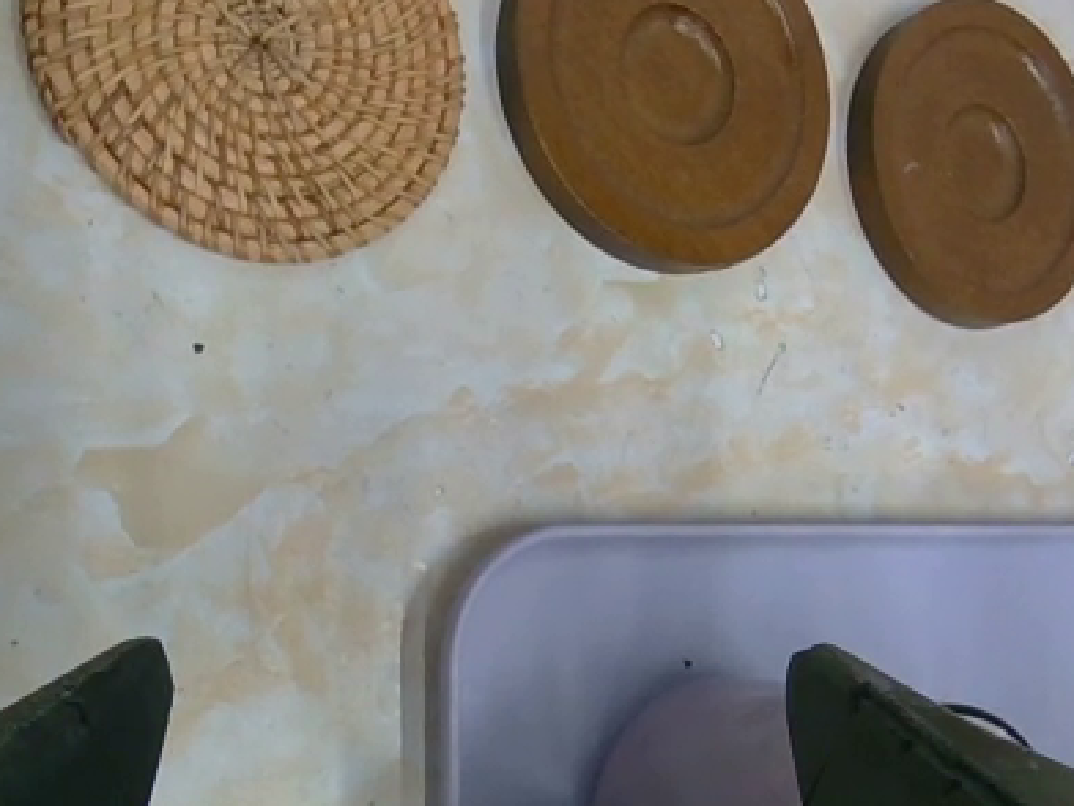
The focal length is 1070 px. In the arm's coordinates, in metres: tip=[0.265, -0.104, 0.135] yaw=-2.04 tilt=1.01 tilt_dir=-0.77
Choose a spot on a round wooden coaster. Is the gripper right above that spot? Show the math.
Round wooden coaster: at (661, 53)
Going straight down, the gripper lands at: (272, 646)
Gap right in the image ≈ 0.106 m
Gap up in the image ≈ 0.166 m
Image right, in the arm's axes = (cos(yaw), sin(yaw)) = (cos(-2.04), sin(-2.04)) = (-0.452, -0.892)
Image up, in the arm's axes = (-sin(yaw), cos(yaw)) = (0.892, -0.452)
Move = gap right × image right + gap up × image up = 0.106 × (-0.452, -0.892) + 0.166 × (0.892, -0.452) = (0.100, -0.170) m
Goal = tip + move = (0.265, -0.104) + (0.100, -0.170) = (0.365, -0.274) m
Length of the move = √(0.100² + (-0.170)²) = 0.197 m
Lined up (within 0.02 m)? 0.197 ≥ 0.02, so no
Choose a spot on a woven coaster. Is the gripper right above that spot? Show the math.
Woven coaster: at (242, 37)
Going straight down, the gripper lands at: (272, 646)
Gap right in the image ≈ -0.012 m
Gap up in the image ≈ 0.144 m
Image right, in the arm's axes = (cos(yaw), sin(yaw)) = (cos(-2.04), sin(-2.04)) = (-0.452, -0.892)
Image up, in the arm's axes = (-sin(yaw), cos(yaw)) = (0.892, -0.452)
Move = gap right × image right + gap up × image up = -0.012 × (-0.452, -0.892) + 0.144 × (0.892, -0.452) = (0.134, -0.054) m
Goal = tip + move = (0.265, -0.104) + (0.134, -0.054) = (0.399, -0.158) m
Length of the move = √(0.134² + (-0.054)²) = 0.144 m
Lined up (within 0.02 m)? 0.144 ≥ 0.02, so no
